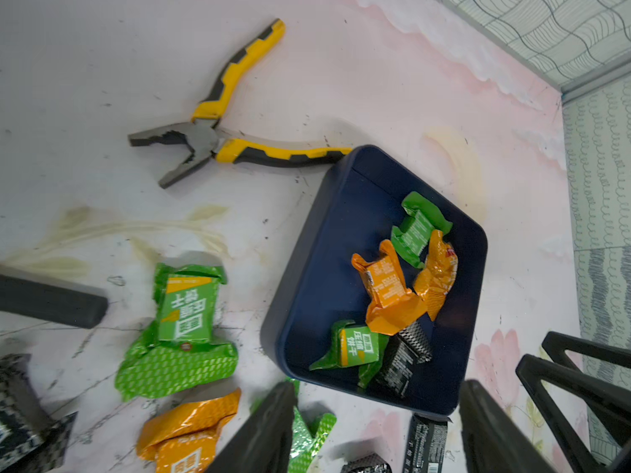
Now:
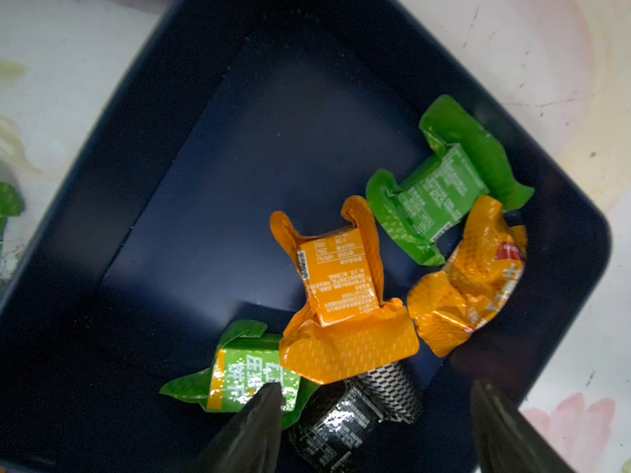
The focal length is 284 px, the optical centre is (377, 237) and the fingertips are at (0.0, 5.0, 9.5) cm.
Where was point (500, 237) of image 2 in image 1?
[445, 246]
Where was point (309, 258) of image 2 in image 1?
[371, 273]
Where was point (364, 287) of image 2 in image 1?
[397, 283]
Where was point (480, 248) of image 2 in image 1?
[437, 254]
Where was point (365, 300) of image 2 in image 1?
[399, 290]
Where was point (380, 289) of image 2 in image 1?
[404, 283]
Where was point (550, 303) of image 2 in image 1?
[472, 272]
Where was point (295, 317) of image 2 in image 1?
[369, 307]
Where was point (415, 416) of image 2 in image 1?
[431, 354]
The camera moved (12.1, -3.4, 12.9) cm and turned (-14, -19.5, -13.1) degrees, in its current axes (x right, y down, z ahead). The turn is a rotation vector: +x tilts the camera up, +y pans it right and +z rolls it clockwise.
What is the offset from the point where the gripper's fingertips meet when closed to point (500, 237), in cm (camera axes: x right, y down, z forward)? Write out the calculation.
Match in image 1: (445, 246)
Lens distortion: small
With the camera's turn undone = (445, 246) rotated by (14, 19.5, 13.1) degrees = (567, 202)
Disparity in x = 567 - 500 = 67 px
Pixels from centre = 567 - 377 = 190 px
Depth = (focal length · move right - pixels from centre · move ahead) / disparity = (284 · 12.1 - 190 · 12.9) / 67 = (3436.4 - 2451) / 67 = 985.4 / 67 = 14.7 cm
Right of the camera = (x - centre x) · depth / focal length = (500 - 377) · 14.7 / 284 = 6.4 cm
Down from the camera = (y - centre y) · depth / focal length = (237 - 237) · 14.7 / 284 = 0.0 cm
From the fingertips = (right, down, depth) - fingertips = (6.4, 0.0, 14.7) - (0.0, 5.0, 9.5) = (6.4, -5.0, 5.2) cm
If I closed now, would that point be between the fingertips? no
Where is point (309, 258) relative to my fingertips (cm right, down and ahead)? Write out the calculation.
Match in image 1: (371, 273)
Lens distortion: small
With the camera's turn undone = (371, 273) rotated by (14, 19.5, 13.1) degrees = (470, 212)
Disparity in x = 470 - 309 = 161 px
Pixels from centre = 470 - 377 = 93 px
Depth = (focal length · move right - pixels from centre · move ahead) / disparity = (284 · 12.1 - 93 · 12.9) / 161 = (3436.4 - 1199.7) / 161 = 2236.7 / 161 = 13.9 cm
Right of the camera = (x - centre x) · depth / focal length = (309 - 377) · 13.9 / 284 = -3.3 cm
Down from the camera = (y - centre y) · depth / focal length = (258 - 237) · 13.9 / 284 = 1.0 cm
From the fingertips = (right, down, depth) - fingertips = (-3.3, 1.0, 13.9) - (0.0, 5.0, 9.5) = (-3.3, -4.0, 4.4) cm
If I closed now, would that point be between the fingertips? no
